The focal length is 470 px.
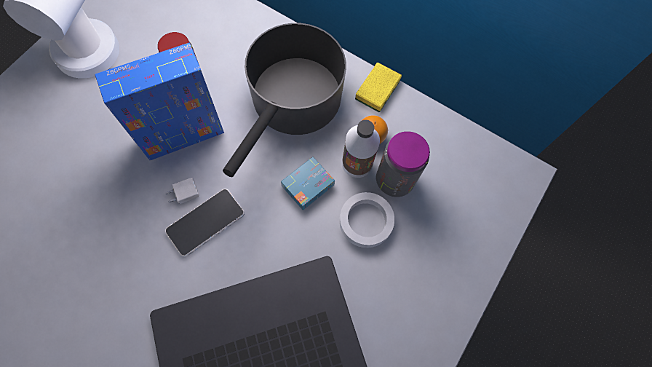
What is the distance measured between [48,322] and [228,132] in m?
0.48

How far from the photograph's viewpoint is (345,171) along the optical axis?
3.168ft

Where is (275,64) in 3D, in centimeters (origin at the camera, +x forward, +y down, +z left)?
(105.1, -26.7, 11.3)

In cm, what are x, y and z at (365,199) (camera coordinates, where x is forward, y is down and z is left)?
(92.3, 3.1, -7.8)

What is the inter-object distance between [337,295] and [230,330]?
0.664 ft

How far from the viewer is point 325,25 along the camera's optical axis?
1401mm

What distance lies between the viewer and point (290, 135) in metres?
0.99

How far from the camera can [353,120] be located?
101.2 centimetres

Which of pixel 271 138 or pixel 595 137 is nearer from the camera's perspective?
pixel 271 138

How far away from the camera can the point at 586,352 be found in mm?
1674

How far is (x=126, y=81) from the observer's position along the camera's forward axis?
0.76 meters

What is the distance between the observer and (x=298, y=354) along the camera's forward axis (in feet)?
2.72

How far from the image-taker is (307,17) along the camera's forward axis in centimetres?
142.4

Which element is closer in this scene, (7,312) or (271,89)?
(7,312)

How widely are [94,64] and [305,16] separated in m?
0.66

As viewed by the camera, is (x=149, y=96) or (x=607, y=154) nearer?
(x=149, y=96)

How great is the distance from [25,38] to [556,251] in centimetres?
240.1
